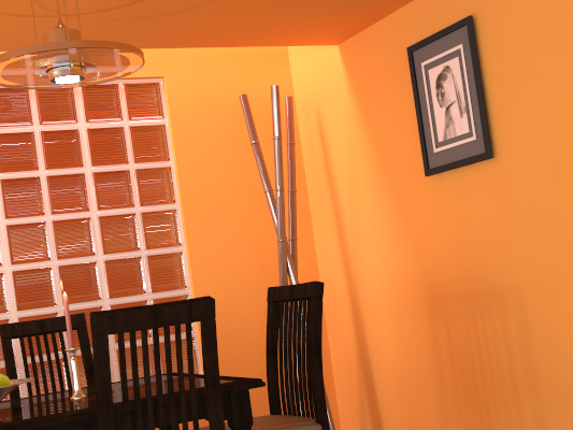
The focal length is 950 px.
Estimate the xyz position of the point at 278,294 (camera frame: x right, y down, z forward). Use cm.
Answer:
(-2, 25, 295)

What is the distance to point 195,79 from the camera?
3993 mm

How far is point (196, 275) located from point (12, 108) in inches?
38.4

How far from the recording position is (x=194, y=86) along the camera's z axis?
3.99m

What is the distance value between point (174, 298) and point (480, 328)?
4.23 feet

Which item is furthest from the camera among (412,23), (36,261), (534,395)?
(36,261)

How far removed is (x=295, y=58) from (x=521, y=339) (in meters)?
1.73

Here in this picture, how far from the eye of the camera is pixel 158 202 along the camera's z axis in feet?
12.7

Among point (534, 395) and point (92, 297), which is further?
point (92, 297)

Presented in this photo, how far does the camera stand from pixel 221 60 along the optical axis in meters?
4.06

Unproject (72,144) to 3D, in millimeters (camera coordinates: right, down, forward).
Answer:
(-842, -276, 3747)

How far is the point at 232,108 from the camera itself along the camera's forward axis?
405 cm

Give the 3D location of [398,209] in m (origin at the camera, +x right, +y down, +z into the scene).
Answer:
(0.41, -0.02, 3.54)

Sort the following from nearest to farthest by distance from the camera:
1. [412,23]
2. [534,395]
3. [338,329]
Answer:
[534,395] → [412,23] → [338,329]

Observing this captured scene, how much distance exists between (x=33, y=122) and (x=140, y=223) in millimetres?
571

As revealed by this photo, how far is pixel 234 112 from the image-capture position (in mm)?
4053

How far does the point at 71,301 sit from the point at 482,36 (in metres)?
1.81

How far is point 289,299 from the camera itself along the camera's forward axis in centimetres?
289

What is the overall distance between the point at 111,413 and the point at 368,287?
189 centimetres

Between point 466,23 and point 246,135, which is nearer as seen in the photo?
point 466,23

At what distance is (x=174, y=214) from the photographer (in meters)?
3.89

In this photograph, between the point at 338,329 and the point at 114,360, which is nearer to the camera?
the point at 114,360

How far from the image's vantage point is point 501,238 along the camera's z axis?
303cm
